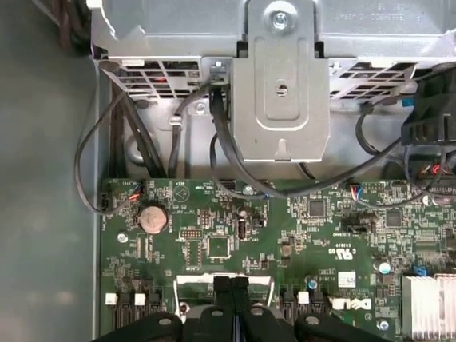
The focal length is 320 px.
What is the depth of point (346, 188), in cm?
22.6
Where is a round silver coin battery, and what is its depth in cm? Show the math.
Location: (153, 218)
Endpoints: (138, 220), (167, 220)
Size in the image = 167 - 138 = 29 px
Physical size ≈ 2.1 cm
Distance = focal length * physical size / size in the image = 320 * 2.1 / 29 = 23.2 cm
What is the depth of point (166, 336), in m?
0.099
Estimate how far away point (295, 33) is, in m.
0.160
